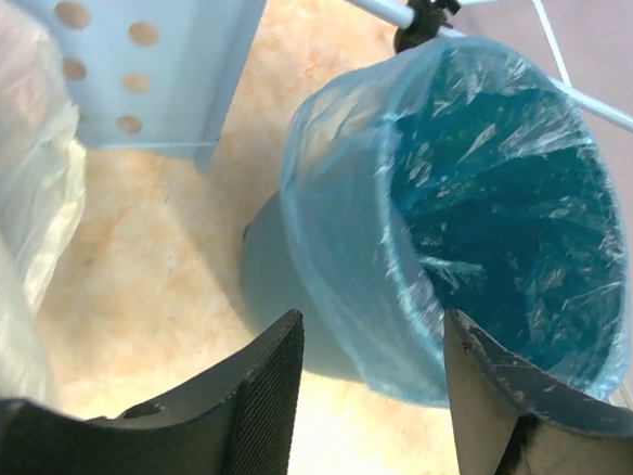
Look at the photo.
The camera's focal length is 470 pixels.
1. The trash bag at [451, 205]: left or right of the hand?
right
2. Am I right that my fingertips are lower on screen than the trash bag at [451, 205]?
yes
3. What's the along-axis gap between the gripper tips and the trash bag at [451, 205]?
0.253 metres
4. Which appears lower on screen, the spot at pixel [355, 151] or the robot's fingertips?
the robot's fingertips
